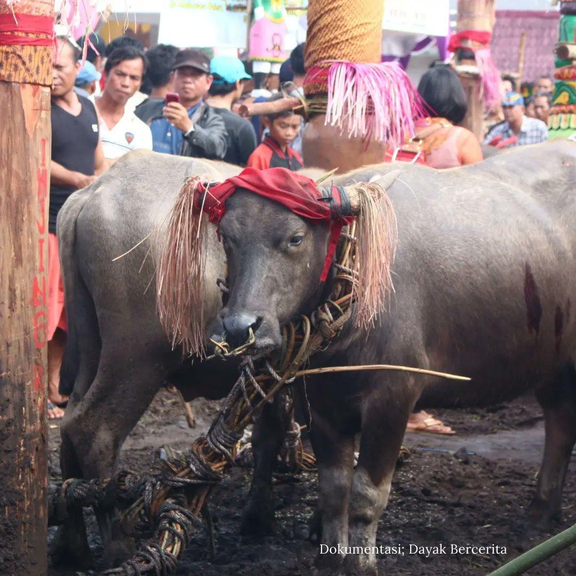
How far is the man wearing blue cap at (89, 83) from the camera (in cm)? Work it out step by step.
Edge pixels: (92, 63), (82, 96)
Real size ≈ 28.7 cm
Size in pixels = sqrt((92 - 82)^2 + (96 - 63)^2) = 34 px
Focal length ≈ 910 px
Distance from the camera = focal length * real size / size in pixels = 910 * 28.7 / 34 = 768.1 cm
